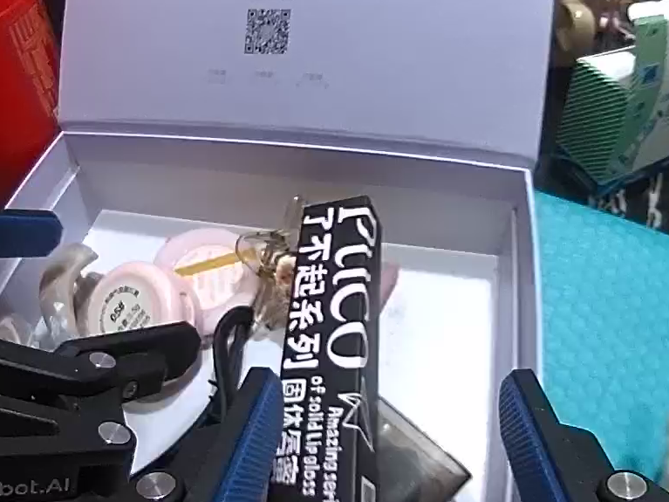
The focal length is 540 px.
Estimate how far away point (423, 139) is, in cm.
20.5
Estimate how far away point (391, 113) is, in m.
0.203
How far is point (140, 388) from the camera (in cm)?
13.0
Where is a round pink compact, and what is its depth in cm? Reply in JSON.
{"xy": [138, 294], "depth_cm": 18.7}
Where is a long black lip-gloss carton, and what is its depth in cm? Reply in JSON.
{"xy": [322, 495], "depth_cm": 12.5}
